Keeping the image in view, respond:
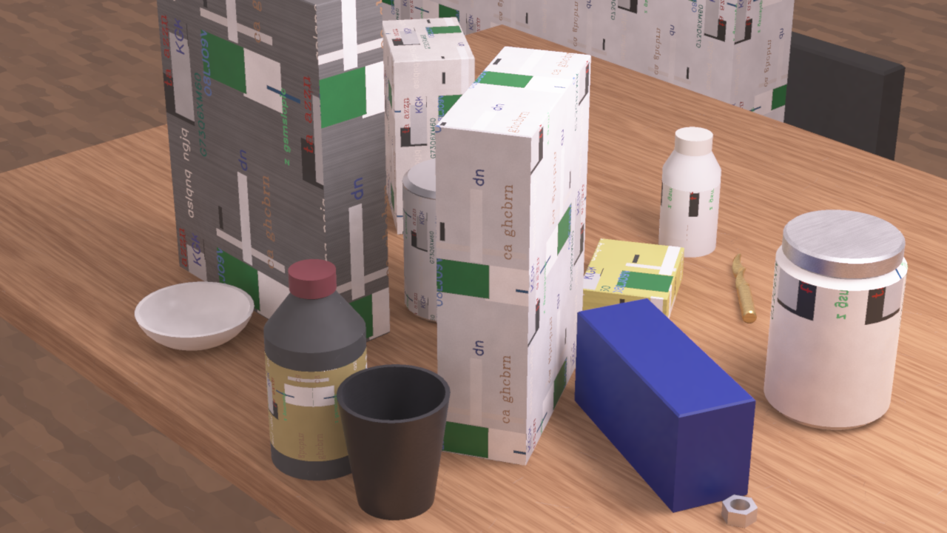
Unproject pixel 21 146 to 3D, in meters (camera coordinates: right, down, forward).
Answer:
(-0.875, -0.233, 3.305)

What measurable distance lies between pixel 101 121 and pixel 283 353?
246.1 centimetres

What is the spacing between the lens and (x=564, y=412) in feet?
3.870

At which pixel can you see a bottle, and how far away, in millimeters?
[311, 372], 1068 millimeters

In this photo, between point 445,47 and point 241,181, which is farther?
point 445,47

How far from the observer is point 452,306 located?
1.083 m

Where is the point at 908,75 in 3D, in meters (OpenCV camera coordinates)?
(0.933, -0.411, 3.662)

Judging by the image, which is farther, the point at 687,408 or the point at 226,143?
the point at 226,143

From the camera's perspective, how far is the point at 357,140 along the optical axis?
3.913ft

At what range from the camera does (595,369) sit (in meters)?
1.148

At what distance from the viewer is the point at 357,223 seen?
122.0 cm

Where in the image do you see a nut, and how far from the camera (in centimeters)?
[739, 511], 105.7 centimeters

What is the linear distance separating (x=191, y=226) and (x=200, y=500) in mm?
963

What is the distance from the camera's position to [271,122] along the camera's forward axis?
1.211 meters

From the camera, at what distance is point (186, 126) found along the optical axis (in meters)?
1.303

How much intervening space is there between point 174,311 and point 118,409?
46.83 inches

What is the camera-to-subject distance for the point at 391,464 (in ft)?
3.409

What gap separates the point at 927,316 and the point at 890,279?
0.207 meters

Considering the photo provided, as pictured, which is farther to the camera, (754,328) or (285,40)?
(754,328)
